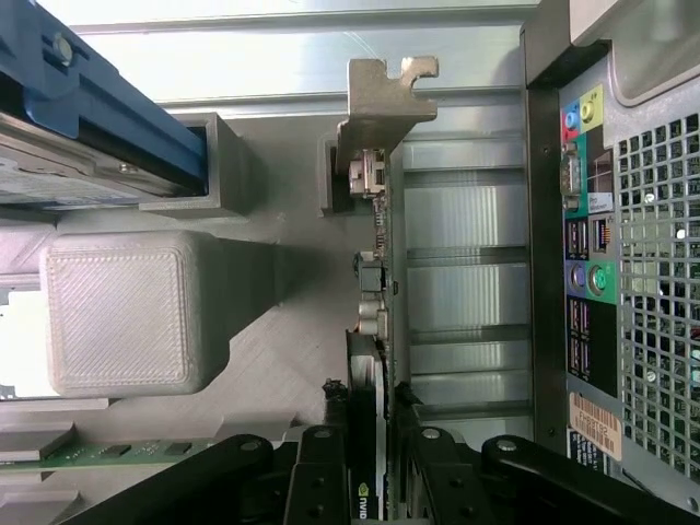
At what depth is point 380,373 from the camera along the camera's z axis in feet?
0.45

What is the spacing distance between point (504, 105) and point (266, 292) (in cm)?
15.0

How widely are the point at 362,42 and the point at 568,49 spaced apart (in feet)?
0.32

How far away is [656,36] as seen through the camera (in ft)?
0.50

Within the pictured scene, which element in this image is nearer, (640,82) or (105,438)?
(640,82)

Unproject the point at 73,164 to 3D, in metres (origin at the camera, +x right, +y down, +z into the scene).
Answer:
(-0.074, -0.028, 0.114)

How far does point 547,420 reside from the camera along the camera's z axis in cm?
20.7

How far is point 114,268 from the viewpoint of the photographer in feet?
0.23

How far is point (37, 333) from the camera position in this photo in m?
0.20

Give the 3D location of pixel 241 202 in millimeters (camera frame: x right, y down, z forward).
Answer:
(-50, -30, 198)

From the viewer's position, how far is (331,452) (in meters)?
0.10

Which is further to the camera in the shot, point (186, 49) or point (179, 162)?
point (186, 49)

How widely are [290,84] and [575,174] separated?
14.0 cm

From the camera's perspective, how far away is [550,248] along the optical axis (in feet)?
0.66

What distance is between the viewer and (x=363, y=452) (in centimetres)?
13.4

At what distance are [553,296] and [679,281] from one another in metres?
0.07

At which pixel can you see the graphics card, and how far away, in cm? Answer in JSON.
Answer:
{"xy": [376, 275], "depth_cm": 14.2}

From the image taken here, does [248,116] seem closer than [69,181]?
No
